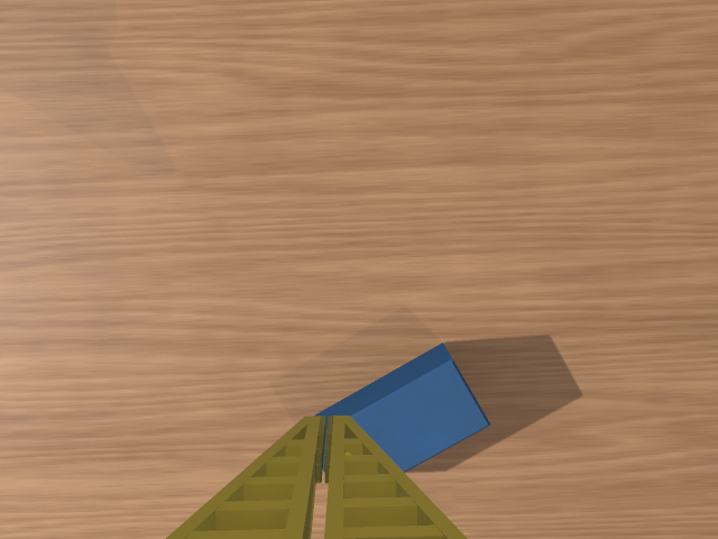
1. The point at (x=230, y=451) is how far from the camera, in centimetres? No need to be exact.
29 cm
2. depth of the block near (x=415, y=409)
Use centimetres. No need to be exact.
25 cm
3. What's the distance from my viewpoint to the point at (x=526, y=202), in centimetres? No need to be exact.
27 cm
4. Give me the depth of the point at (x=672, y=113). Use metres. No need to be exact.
0.27 m
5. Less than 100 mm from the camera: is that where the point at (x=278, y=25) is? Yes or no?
no
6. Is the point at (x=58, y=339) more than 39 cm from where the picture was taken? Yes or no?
no
